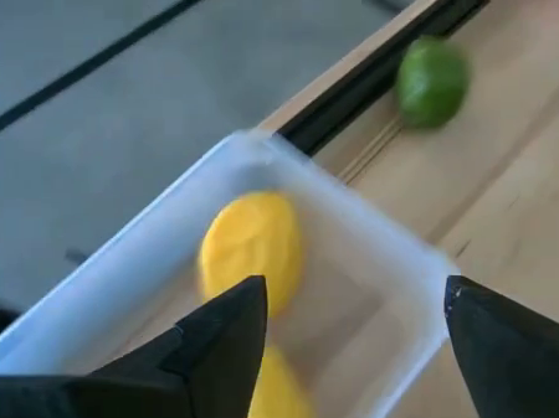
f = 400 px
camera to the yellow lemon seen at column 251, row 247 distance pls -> ~18 cm.
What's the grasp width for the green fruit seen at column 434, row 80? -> ~4 cm.
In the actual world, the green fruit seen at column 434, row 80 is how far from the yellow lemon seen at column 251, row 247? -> ~14 cm.
